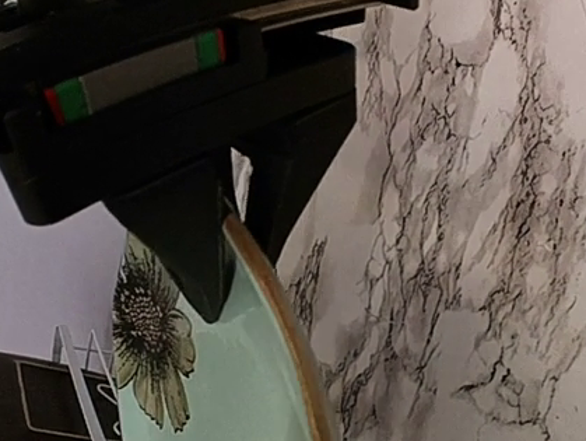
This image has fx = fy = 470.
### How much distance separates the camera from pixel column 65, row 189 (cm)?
6.5

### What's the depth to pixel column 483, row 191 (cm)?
21.5

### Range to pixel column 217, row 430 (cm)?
14.3

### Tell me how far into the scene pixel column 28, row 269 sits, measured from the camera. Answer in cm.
52.8

